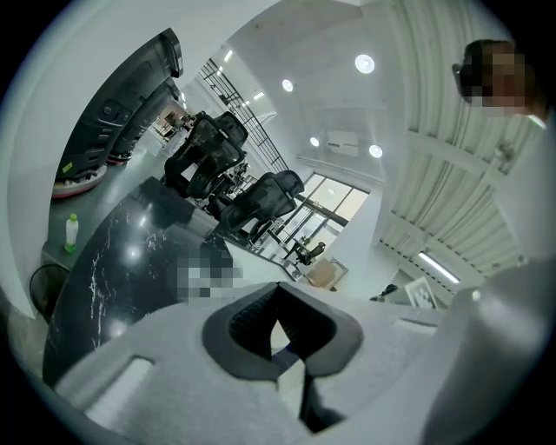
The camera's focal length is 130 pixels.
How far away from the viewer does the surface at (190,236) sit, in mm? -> The surface at (190,236) sits about 256 mm away.
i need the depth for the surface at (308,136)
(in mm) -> Somewhere near 5880 mm.
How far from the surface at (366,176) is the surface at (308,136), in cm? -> Close to 339.2 cm.
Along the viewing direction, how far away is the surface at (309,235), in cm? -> It's roughly 576.1 cm from the lens.
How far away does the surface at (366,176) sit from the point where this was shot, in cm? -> Roughly 479.6 cm.
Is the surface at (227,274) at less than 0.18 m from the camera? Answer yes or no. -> no
